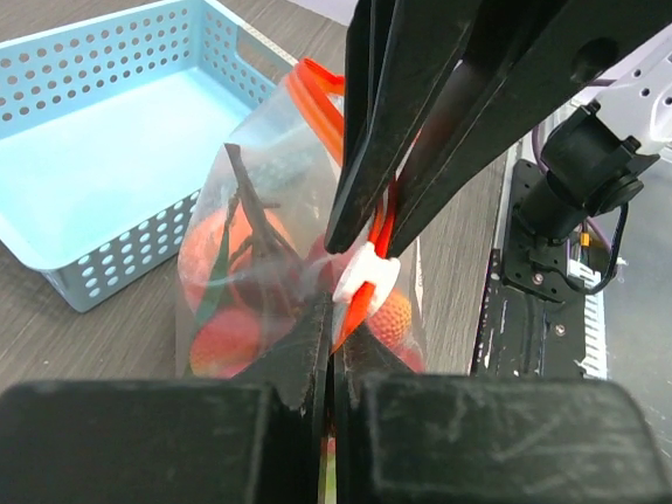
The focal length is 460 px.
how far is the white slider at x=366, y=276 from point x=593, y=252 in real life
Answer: Around 49.5 centimetres.
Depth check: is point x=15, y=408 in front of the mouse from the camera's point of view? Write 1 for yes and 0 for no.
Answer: The camera can't see the mouse from here.
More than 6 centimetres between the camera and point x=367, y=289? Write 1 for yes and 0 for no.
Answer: 1
